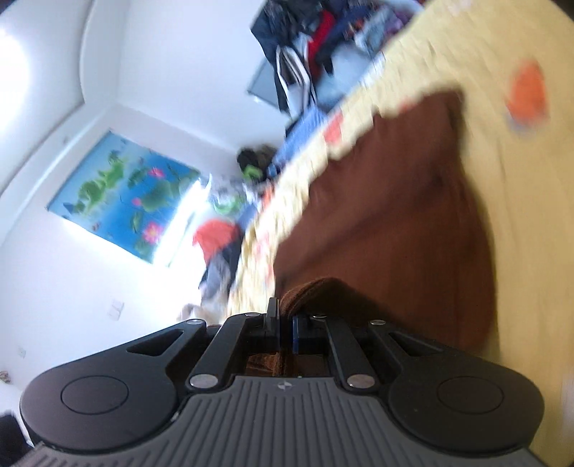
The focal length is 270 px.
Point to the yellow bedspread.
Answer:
(519,215)

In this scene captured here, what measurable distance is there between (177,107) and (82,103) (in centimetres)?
118.2

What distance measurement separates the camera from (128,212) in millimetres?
2310

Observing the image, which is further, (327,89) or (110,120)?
(110,120)

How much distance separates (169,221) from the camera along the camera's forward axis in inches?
97.92

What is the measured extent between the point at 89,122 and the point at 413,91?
3.425 meters

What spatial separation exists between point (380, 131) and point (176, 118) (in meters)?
3.193

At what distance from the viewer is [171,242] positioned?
241.4cm

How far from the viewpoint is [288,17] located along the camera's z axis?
139.8cm

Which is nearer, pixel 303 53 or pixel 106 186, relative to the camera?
pixel 303 53

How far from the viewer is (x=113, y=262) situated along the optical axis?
6.784 feet

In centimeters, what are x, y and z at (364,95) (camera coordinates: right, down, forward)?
(17.8, -32.2, 50.7)

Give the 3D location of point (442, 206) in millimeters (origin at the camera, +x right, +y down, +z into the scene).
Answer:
(139, -30, 203)

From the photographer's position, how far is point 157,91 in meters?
2.505

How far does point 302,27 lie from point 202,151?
6.512 feet

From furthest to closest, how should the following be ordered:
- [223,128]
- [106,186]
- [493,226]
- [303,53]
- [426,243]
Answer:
[223,128], [106,186], [303,53], [426,243], [493,226]

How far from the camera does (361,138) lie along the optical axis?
0.411 metres

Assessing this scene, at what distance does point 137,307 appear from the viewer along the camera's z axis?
2032 mm
